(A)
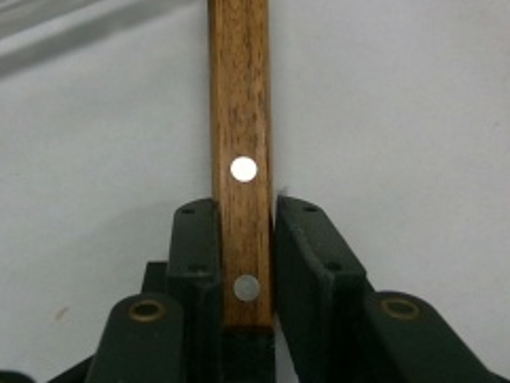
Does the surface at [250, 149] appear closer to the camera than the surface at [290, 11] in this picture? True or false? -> true
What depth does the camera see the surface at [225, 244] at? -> 3.6in
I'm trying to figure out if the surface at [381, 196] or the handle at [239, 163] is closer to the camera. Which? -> the handle at [239, 163]
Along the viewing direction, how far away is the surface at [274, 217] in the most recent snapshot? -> 3.8in
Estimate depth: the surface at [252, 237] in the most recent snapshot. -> 3.6in
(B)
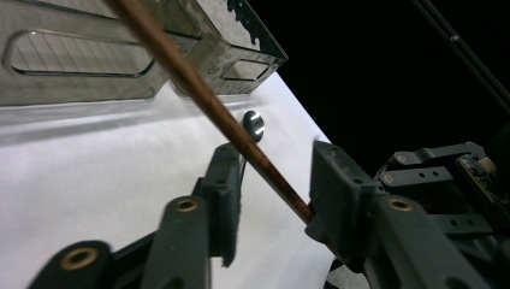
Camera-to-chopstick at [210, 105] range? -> 2.5in
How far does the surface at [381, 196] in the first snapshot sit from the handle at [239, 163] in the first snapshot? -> 1.7in
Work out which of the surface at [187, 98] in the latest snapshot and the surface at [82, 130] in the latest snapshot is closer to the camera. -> the surface at [82, 130] in the latest snapshot
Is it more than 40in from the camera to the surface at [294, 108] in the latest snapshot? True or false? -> false
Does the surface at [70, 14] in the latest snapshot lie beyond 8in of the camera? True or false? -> false
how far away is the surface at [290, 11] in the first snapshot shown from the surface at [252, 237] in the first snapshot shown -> 3.0in
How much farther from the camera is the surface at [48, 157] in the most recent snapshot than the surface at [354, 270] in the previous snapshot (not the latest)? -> 3.2in
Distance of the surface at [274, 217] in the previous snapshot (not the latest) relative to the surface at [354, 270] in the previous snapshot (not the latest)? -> 1.1in
